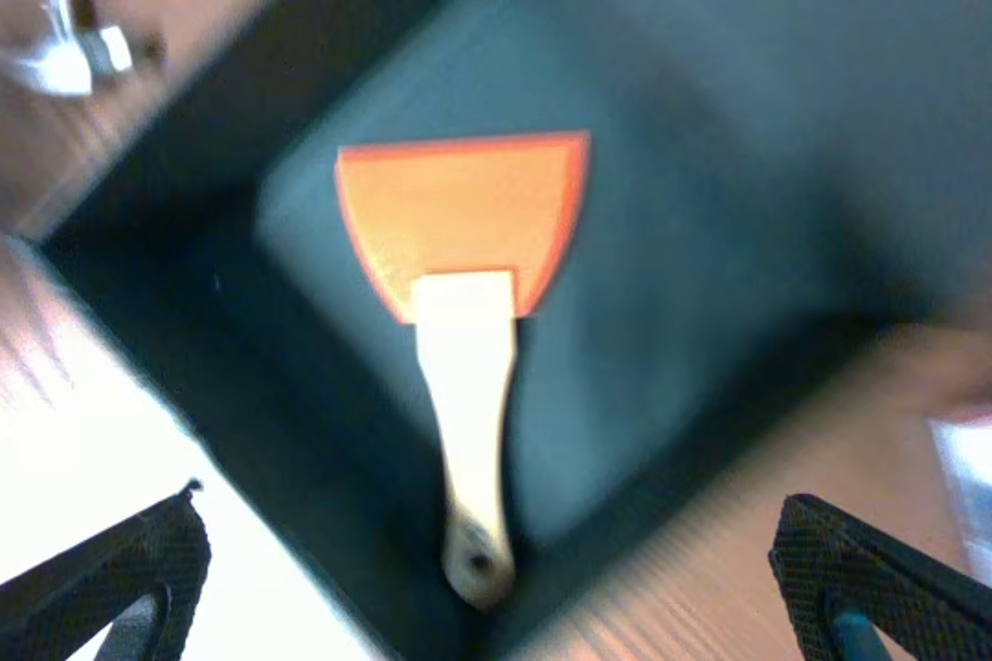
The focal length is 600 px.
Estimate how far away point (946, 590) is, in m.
0.065
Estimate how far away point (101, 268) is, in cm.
20.7
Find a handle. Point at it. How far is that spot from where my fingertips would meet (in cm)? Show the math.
Where the fingertips would meet: at (483, 546), depth ≈ 9.5 cm
Handle: at (463, 302), depth ≈ 24.6 cm
Ahead = object depth − fingertip depth = 24.6 − 9.5 = 15.1 cm
Right of the fingertips ≈ -0.8 cm
Down from the fingertips ≈ -4.5 cm
Straight-line distance = √(ahead² + right² + down²) = √(15.1² + (-0.8)² + (-4.5)²) = 15.8 cm
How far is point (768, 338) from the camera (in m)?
0.255
